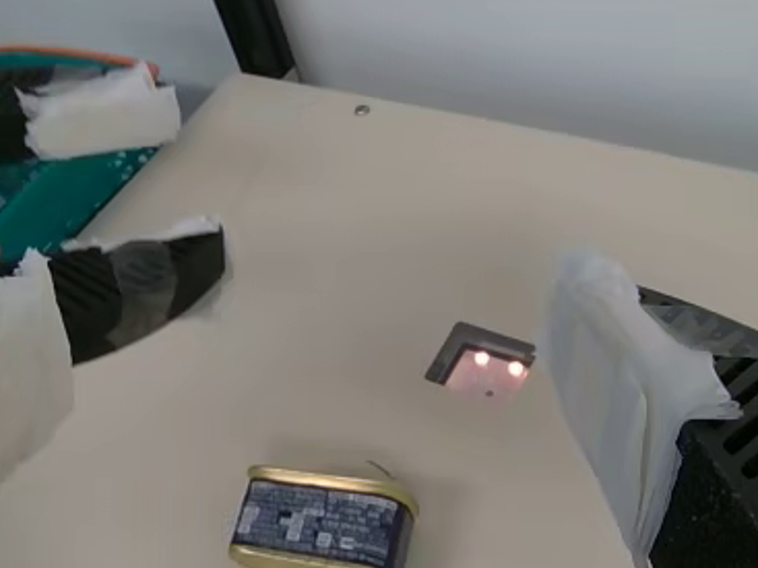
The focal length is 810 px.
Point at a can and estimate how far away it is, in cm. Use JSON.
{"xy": [327, 529], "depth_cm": 44.0}
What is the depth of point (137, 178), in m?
0.75
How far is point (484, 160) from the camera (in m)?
0.65
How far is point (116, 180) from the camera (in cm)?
74.9
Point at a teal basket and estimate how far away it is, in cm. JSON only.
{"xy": [38, 203], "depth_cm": 68.3}
